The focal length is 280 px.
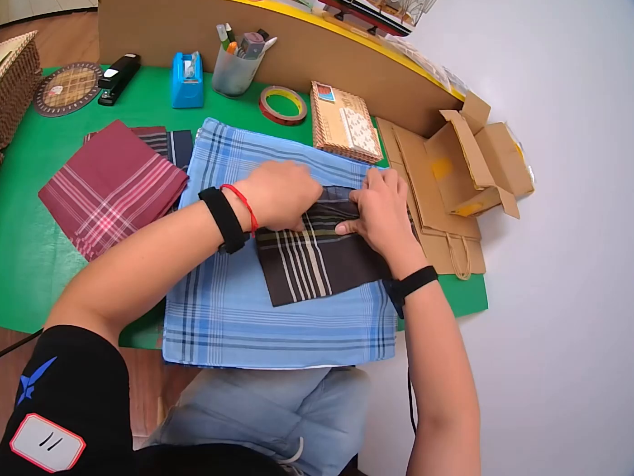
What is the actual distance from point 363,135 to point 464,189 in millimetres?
289

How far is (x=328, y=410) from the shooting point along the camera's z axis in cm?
54.5

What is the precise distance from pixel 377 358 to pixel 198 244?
1.050 feet

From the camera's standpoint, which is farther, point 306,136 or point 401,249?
point 306,136

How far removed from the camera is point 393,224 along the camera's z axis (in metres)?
0.39

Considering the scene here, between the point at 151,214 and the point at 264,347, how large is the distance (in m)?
0.23

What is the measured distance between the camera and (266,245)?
1.244ft

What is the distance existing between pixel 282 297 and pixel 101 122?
15.97 inches

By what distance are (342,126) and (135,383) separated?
0.99 m

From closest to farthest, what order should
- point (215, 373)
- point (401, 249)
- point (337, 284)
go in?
point (401, 249)
point (337, 284)
point (215, 373)

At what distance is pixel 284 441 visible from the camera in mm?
430

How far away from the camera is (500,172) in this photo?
58.4 centimetres

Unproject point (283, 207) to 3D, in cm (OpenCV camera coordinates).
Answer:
(-3.5, -3.2, 29.2)

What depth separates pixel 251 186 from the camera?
0.904 ft

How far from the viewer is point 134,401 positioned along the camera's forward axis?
673 mm

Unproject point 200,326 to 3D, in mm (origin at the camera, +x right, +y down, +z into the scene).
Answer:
(-139, 107, 302)

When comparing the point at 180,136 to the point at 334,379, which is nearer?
the point at 180,136

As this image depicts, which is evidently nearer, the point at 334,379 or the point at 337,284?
the point at 337,284

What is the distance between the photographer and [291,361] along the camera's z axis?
1.097 ft

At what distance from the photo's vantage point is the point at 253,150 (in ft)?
1.38

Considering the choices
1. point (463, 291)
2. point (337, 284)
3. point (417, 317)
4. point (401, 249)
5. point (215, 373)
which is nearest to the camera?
point (417, 317)

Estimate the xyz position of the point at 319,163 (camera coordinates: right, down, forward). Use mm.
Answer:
(5, -129, 473)

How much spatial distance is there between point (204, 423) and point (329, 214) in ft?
1.40
